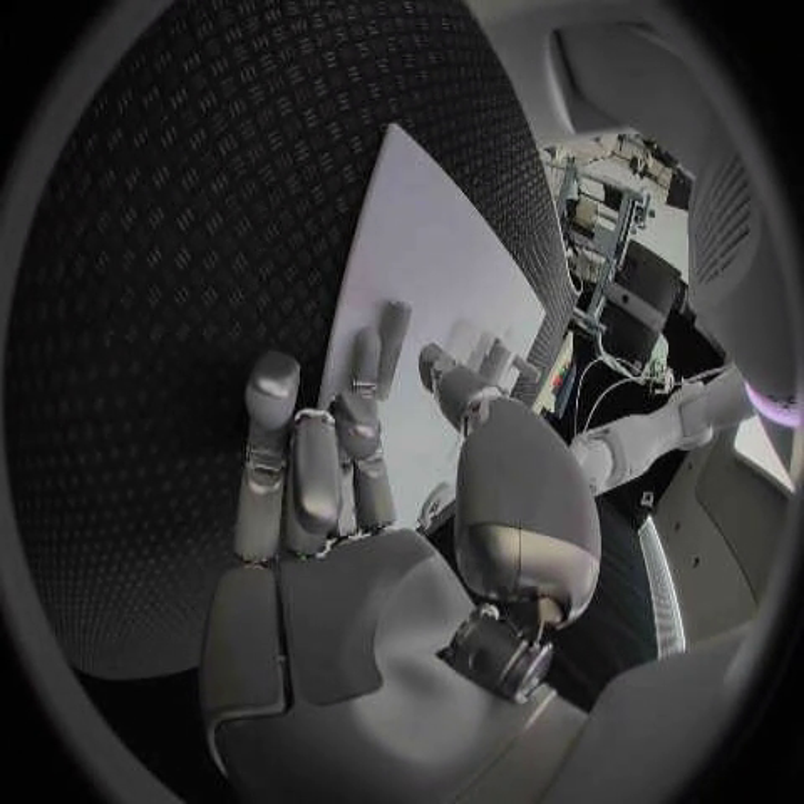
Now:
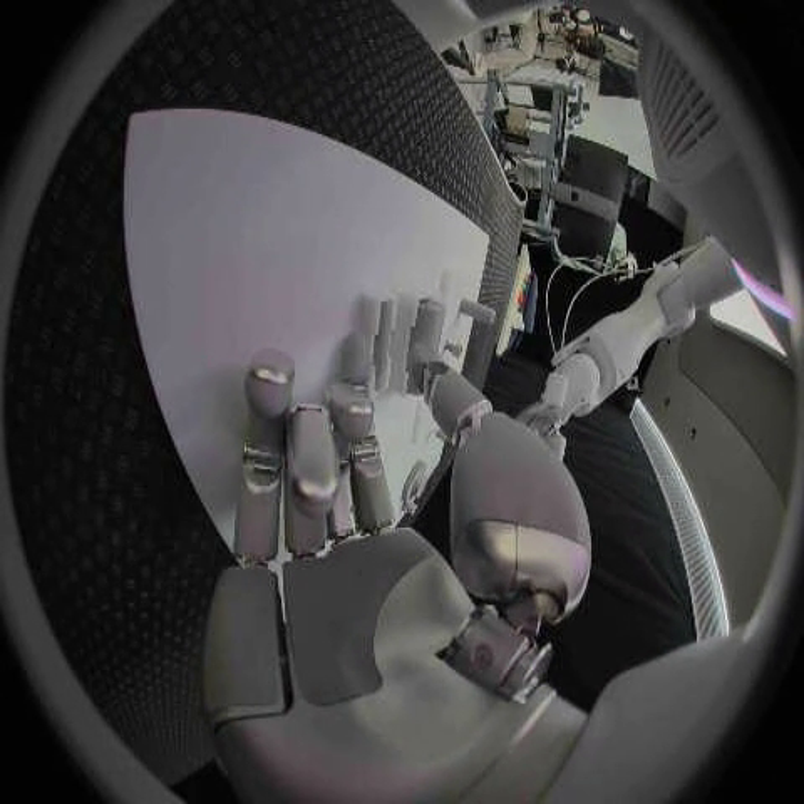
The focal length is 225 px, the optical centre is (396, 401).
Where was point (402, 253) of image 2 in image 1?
[488, 300]
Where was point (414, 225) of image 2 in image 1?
[500, 283]
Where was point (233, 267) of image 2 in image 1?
[407, 255]
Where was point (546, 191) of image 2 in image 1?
[601, 287]
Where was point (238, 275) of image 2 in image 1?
[408, 262]
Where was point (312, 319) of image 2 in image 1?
[431, 316]
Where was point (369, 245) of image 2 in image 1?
[473, 285]
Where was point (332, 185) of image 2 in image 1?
[466, 235]
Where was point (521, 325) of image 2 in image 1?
[552, 407]
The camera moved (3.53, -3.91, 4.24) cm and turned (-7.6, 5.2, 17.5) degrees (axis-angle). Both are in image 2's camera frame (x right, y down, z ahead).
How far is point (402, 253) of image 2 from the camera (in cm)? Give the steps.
In image 1: (488, 300)
Lens distortion: too large to triangulate
Estimated depth ≈ 14.8 cm
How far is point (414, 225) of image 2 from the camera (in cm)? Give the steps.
In image 1: (500, 283)
Lens distortion: too large to triangulate
Estimated depth ≈ 14.6 cm
